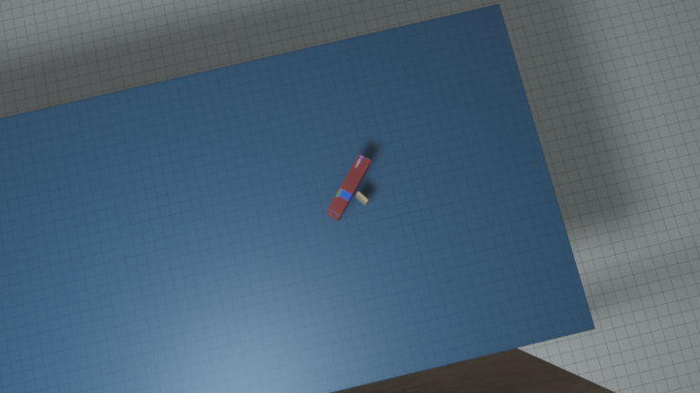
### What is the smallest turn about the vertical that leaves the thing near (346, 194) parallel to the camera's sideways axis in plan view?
61°

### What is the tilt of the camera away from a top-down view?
9°

